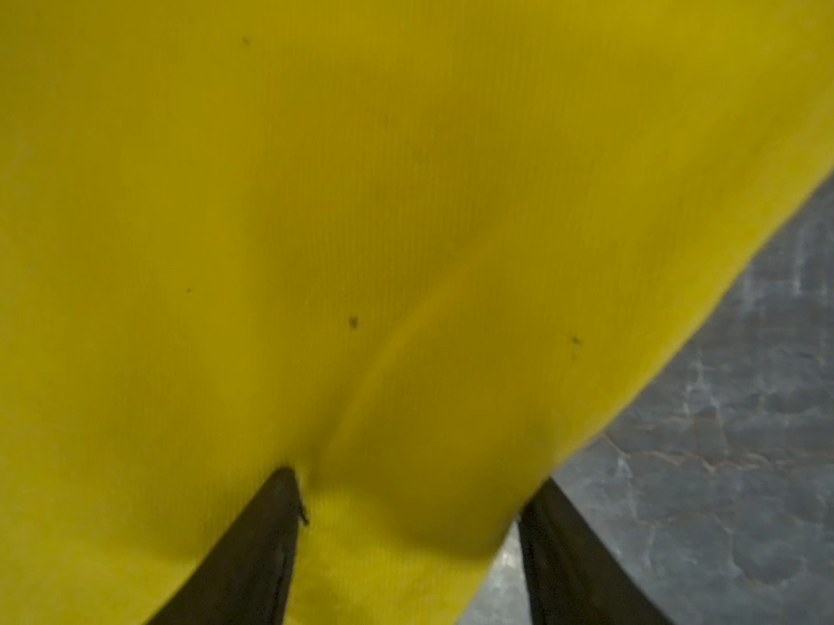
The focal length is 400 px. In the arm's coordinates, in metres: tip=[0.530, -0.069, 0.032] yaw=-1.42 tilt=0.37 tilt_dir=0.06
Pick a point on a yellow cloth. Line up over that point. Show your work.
Yellow cloth: at (337, 225)
Spot straight below the gripper: (395, 467)
Error right in the image ~ -0.014 m
Error up in the image ~ 0.061 m
Image right, in the arm's axes = (cos(yaw), sin(yaw)) = (cos(-1.42), sin(-1.42)) = (0.150, -0.989)
Image up, in the arm's axes = (-sin(yaw), cos(yaw)) = (0.989, 0.150)
Move = error right * image right + error up * image up = -0.014 * (0.150, -0.989) + 0.061 * (0.989, 0.150) = (0.058, 0.023) m
Target = tip + move = (0.530, -0.069) + (0.058, 0.023) = (0.588, -0.046) m
Length of the move = sqrt(0.058**2 + 0.023**2) = 0.062 m
Lined up to begin with (within 0.02 m)? 0.062 >= 0.02, so no
